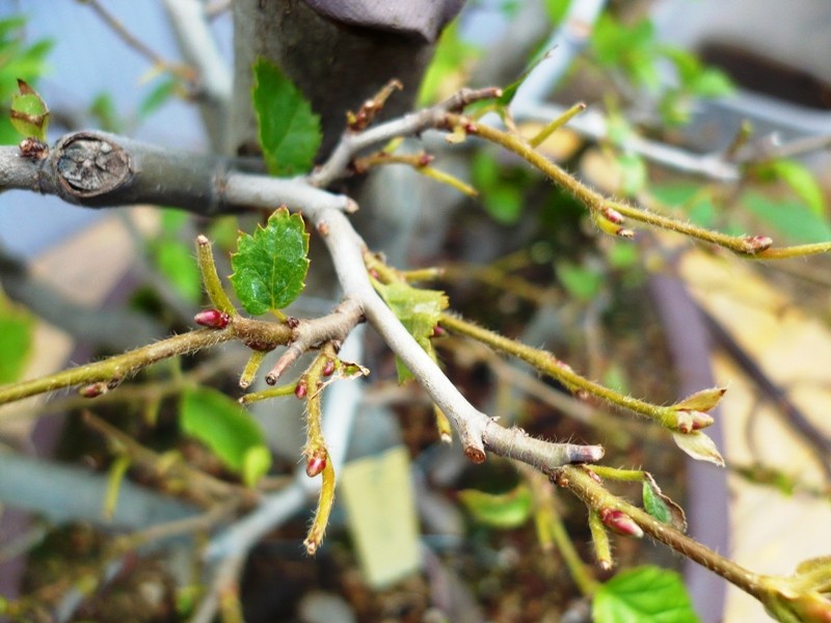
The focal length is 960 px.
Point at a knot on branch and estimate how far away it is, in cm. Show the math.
Pixel: (90, 166)
Edges: (53, 166), (132, 165)
Size in pixels = √((132 - 53)² + (166 - 165)²) = 79 px
Real size ≈ 1.2 cm
Distance from the camera = focal length · real size / size in pixels = 960 · 1.2 / 79 = 14.6 cm
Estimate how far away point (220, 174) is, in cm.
16.8
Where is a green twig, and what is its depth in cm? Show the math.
Pixel: (558, 370)
Edges: (441, 316), (676, 424)
Size in pixels = √((676 - 441)² + (424 - 316)²) = 259 px
Real size ≈ 3.8 cm
Distance from the camera = focal length · real size / size in pixels = 960 · 3.8 / 259 = 14.1 cm
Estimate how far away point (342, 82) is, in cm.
16.6
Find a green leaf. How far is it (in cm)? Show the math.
Pixel: (284, 122)
Edges: (264, 59), (299, 172)
Size in pixels = √((299 - 264)² + (172 - 59)²) = 118 px
Real size ≈ 2.0 cm
Distance from the camera = focal length · real size / size in pixels = 960 · 2.0 / 118 = 16.3 cm
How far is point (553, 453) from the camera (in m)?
0.121
